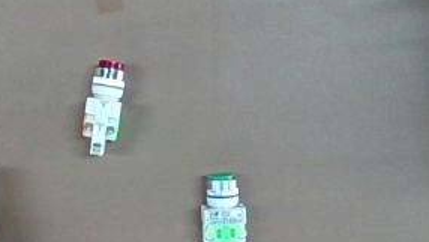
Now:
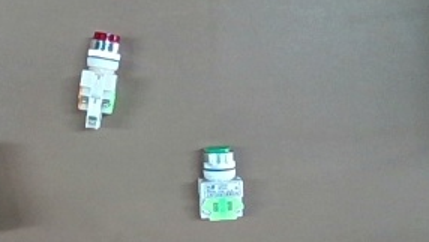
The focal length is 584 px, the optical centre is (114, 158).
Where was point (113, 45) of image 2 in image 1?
[117, 73]
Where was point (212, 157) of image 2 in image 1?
[215, 184]
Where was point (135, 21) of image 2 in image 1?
[140, 50]
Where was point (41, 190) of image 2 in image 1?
[44, 215]
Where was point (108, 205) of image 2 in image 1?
[112, 231]
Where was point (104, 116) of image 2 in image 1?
[108, 143]
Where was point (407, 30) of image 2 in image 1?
[407, 60]
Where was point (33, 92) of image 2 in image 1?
[38, 118]
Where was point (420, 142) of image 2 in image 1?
[422, 170]
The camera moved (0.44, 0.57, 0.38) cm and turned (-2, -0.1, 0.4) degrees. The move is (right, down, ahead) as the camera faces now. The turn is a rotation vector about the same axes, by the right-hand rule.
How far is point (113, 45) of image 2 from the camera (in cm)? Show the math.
Match in image 1: (117, 73)
Lens distortion: small
Without the rotation = (117, 73) rotated by (2, 0.1, -0.4) degrees = (117, 52)
Parallax in y = 52 - 45 = 7 px, too small to triangulate
Depth ~ 50.3 cm
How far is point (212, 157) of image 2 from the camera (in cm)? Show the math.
Match in image 1: (215, 184)
Lens distortion: small
Without the rotation = (215, 184) rotated by (2, 0.1, -0.4) degrees = (216, 163)
Parallax in y = 163 - 157 = 6 px, too small to triangulate
Depth ~ 51.2 cm
